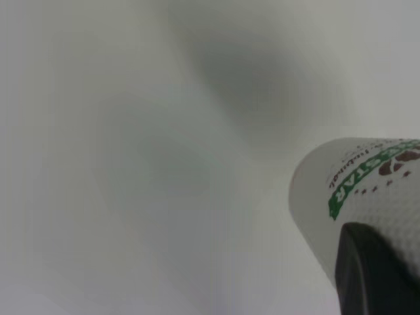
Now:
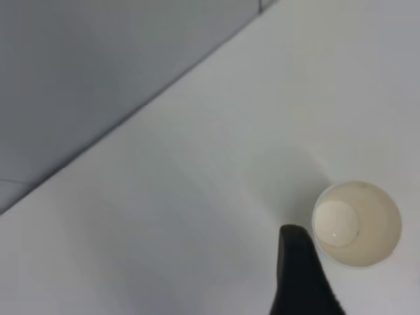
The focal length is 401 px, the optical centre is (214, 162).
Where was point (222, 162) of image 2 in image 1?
[154, 37]
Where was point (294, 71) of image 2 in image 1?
out of view
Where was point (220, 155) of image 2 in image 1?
[151, 23]
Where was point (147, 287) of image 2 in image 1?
[42, 215]
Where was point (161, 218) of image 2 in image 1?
[56, 120]
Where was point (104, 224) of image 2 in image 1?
out of view
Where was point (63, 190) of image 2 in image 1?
out of view
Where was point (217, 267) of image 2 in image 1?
[142, 198]
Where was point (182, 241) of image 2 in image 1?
[91, 158]
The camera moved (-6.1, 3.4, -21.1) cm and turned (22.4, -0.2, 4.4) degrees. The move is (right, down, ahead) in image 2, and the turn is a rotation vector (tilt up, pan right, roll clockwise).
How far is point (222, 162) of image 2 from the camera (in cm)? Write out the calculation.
In image 1: (154, 37)
Lens distortion: small
With the camera's turn undone = (154, 37) rotated by (-22.4, 0.2, -4.4) degrees = (155, 202)
Parallax in x = 155 − 222 = -67 px
Pixels from centre = 155 − 214 = -59 px
Depth = (focal length × move right − pixels from centre × move ahead) ÷ parallax = (401 × (-6.1) − (-59) × (-21.1)) ÷ (-67) = (-2446.1 − 1244.9) ÷ (-67) = -3691 ÷ (-67) = 55.1 cm
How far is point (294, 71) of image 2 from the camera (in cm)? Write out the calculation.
In image 1: out of view, so can't triangulate
Depth ≈ 55.9 cm
